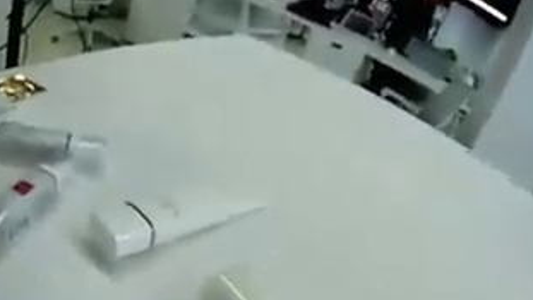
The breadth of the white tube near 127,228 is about three centimetres.
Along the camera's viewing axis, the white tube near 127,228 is twenty-six centimetres out.
